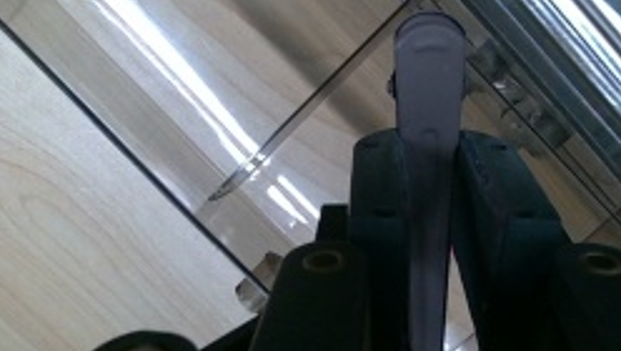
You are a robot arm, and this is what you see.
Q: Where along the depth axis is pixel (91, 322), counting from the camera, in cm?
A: Roughly 23.9 cm
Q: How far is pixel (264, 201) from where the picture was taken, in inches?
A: Roughly 8.6 in
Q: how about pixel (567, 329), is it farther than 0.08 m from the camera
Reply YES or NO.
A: NO
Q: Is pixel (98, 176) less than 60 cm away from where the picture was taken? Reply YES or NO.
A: YES
